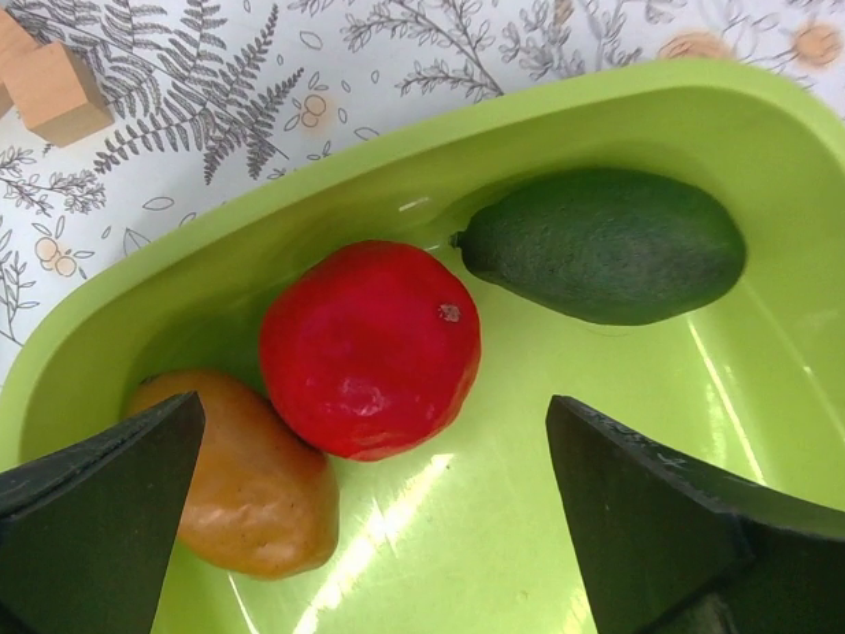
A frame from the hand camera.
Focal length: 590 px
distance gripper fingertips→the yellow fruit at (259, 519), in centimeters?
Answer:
6.6
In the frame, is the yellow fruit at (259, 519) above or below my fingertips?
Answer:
below
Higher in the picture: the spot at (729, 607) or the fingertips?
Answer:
the fingertips
